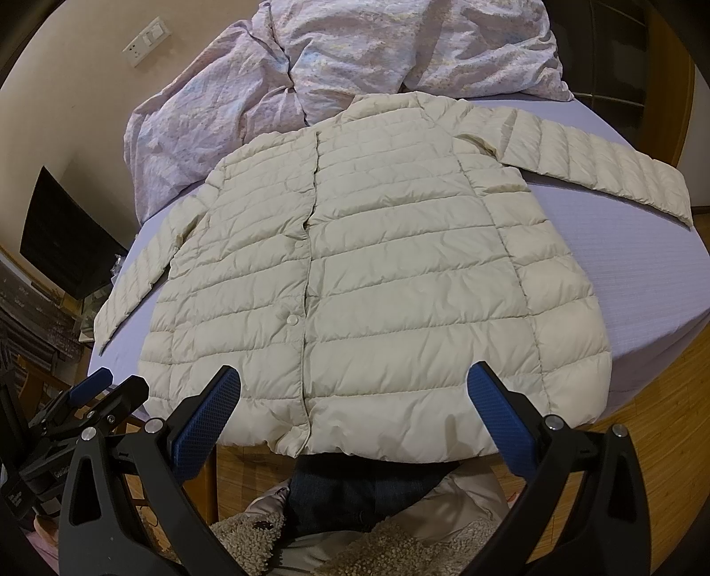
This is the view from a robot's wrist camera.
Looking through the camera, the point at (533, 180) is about 28.1 centimeters away.
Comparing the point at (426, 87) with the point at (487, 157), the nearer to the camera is the point at (487, 157).
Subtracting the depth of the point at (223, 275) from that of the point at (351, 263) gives -5.2 centimeters.
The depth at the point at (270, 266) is 29.6 centimeters.
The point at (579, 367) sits 15.1 centimeters from the camera.
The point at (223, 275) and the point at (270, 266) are 7.3 centimeters apart.
